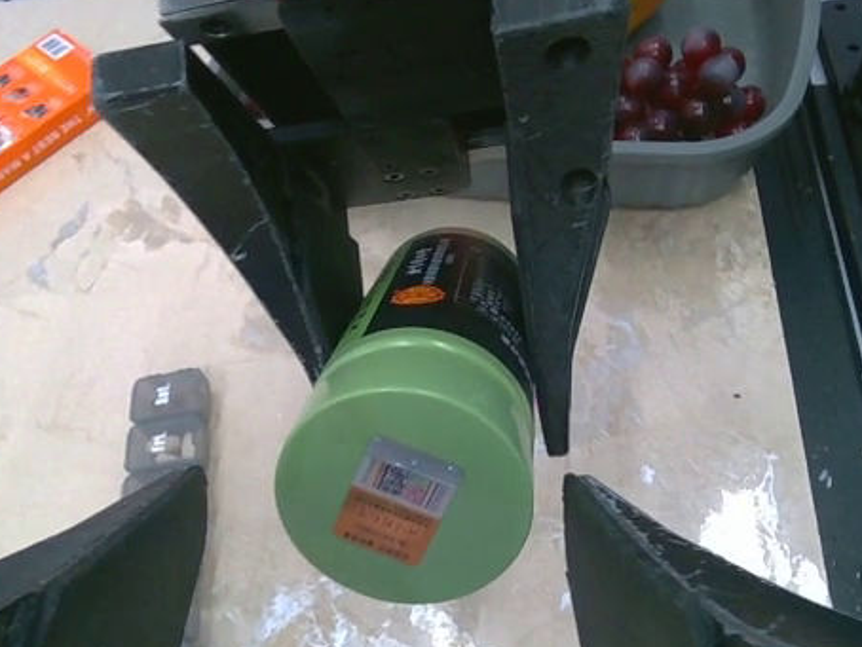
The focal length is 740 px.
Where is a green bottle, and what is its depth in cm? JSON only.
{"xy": [405, 467], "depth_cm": 13.6}
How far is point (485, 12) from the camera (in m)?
0.137
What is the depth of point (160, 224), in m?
0.490
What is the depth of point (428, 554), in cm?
14.4
